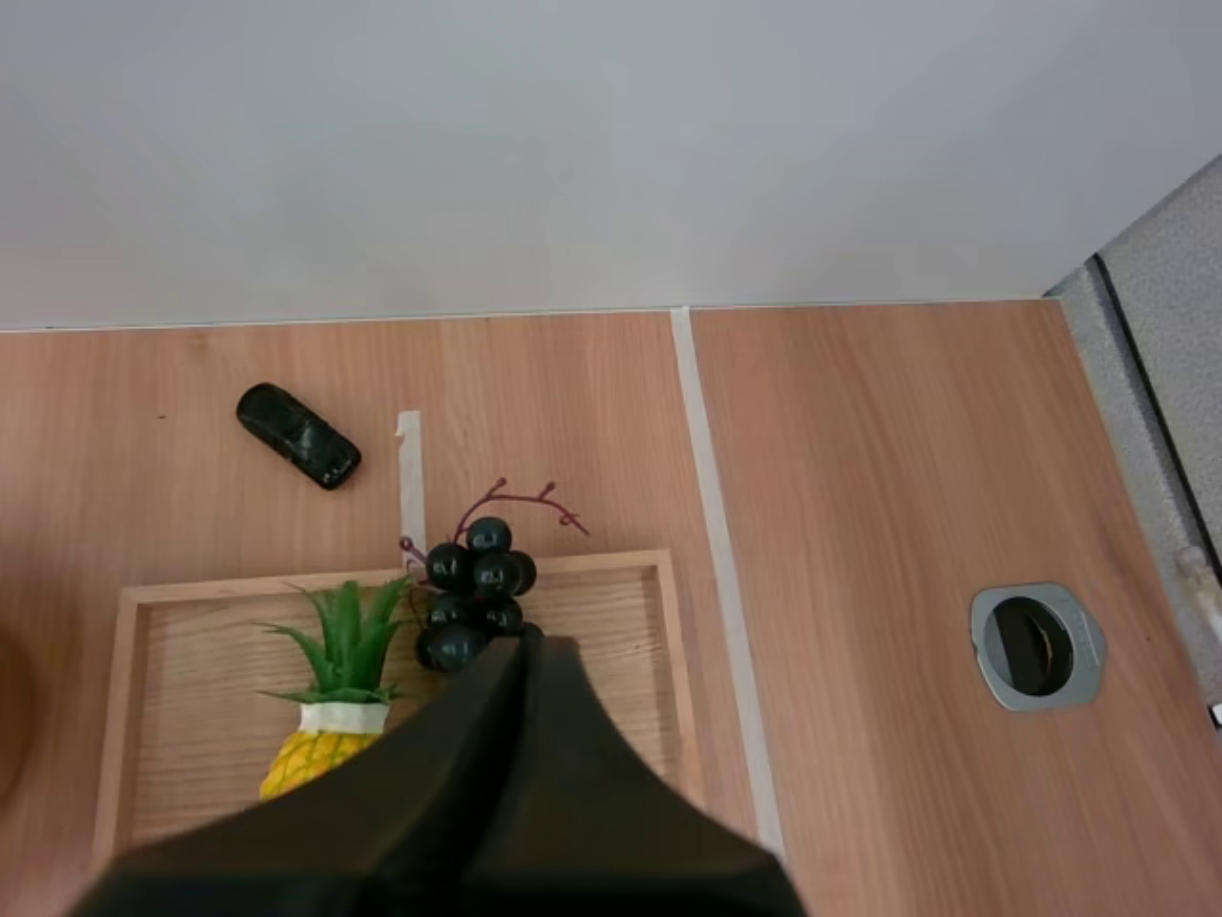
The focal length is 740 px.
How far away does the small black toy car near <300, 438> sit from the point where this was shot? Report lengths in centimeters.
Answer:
I'd say 37.8 centimeters.
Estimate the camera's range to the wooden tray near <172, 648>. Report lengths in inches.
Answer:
13.7 inches or so.
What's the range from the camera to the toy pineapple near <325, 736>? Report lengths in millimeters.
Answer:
About 300 millimeters.
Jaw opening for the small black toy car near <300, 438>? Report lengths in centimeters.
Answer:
Maybe 2.7 centimeters.
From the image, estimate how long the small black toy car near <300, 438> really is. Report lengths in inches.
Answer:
I make the small black toy car near <300, 438> about 2.7 inches.
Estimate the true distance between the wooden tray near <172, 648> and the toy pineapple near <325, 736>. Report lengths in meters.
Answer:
Around 0.106 meters.
